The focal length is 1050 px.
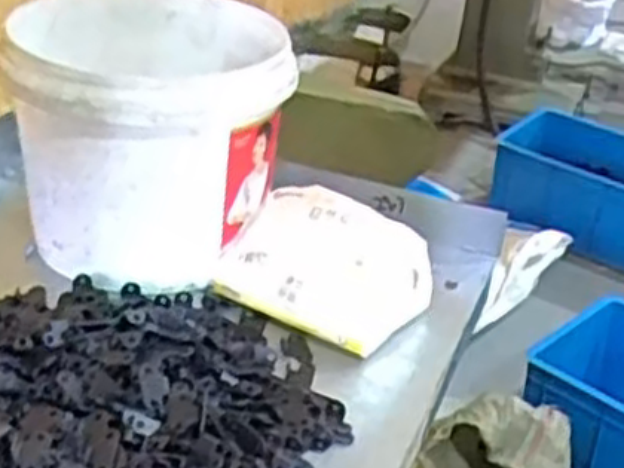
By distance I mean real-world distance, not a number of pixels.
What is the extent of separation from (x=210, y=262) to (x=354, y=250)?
0.116 m

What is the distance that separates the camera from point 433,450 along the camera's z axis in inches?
58.20

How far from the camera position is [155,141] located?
646 millimetres

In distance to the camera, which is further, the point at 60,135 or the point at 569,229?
the point at 569,229

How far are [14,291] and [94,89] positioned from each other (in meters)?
0.153

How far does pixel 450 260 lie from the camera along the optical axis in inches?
30.69

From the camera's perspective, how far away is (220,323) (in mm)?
681

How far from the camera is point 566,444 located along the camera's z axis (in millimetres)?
1495

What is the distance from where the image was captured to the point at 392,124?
188.0 centimetres

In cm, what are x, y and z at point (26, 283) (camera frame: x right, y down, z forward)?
(-18.8, 3.2, 70.5)

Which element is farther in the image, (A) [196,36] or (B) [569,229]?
(B) [569,229]

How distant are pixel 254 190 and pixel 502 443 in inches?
35.03

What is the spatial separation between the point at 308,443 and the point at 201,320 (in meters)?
0.128

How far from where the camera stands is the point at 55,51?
785 mm

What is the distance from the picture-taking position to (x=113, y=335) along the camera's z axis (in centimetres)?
63.2

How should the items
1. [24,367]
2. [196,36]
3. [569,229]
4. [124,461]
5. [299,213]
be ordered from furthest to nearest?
[569,229], [196,36], [299,213], [24,367], [124,461]

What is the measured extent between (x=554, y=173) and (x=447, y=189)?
10.02 inches

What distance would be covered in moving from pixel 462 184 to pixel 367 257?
1969 mm

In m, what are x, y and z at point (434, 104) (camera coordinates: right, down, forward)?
(0.345, -0.364, 2.945)

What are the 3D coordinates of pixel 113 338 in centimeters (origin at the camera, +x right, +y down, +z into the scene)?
(-11.7, 6.2, 62.9)

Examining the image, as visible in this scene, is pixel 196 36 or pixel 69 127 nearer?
pixel 69 127

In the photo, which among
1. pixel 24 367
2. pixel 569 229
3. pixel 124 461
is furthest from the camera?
pixel 569 229

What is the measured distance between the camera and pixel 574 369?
179.5 cm
